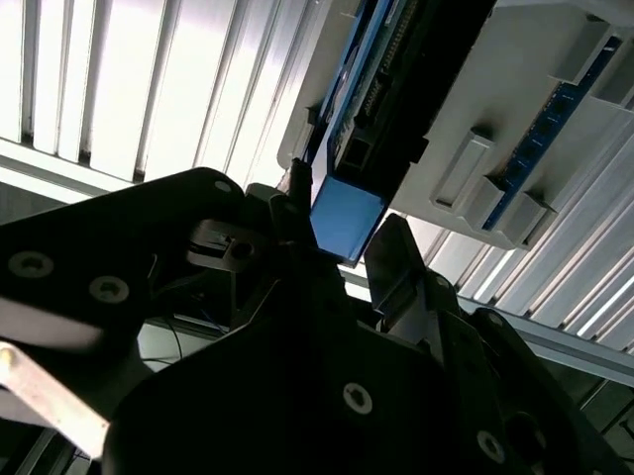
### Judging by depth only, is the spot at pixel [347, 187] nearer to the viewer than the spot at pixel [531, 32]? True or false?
True.

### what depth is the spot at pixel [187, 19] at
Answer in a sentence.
In camera coordinates, the spot at pixel [187, 19] has a depth of 24.0 cm.

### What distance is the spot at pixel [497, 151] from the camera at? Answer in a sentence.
The spot at pixel [497, 151] appears at a camera distance of 27.5 cm.

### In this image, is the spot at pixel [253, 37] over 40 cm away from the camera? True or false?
False.

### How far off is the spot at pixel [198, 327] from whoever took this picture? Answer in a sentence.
Along the camera's viewing axis, the spot at pixel [198, 327] is 121.9 cm out.

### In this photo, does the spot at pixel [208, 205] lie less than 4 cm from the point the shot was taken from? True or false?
False.

